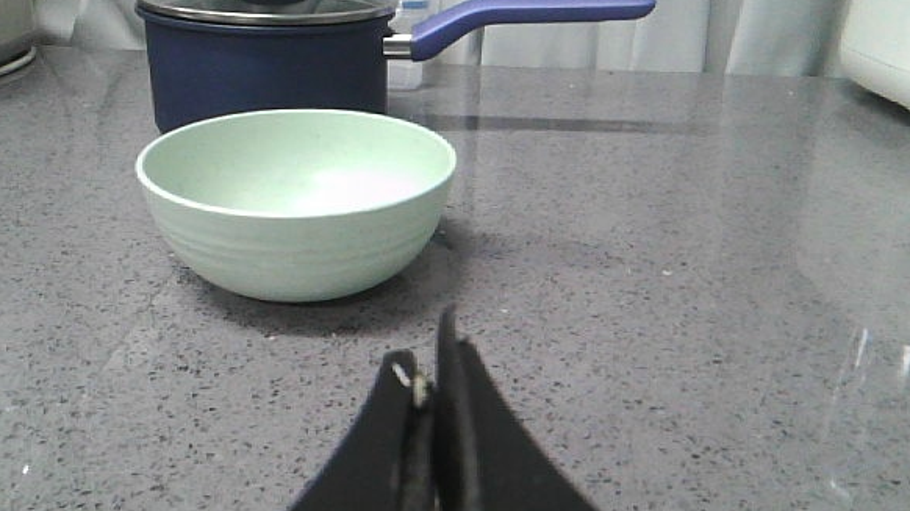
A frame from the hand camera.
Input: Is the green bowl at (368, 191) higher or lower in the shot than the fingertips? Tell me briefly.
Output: The green bowl at (368, 191) is higher in the shot.
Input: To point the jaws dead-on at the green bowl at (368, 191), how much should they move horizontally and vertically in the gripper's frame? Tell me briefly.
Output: Shift 0.027 m to the left and 0.061 m down.
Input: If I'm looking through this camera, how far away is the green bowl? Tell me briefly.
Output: I'd estimate 0.384 m.
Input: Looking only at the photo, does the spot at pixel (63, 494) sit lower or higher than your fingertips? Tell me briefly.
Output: The spot at pixel (63, 494) is lower in the photo.
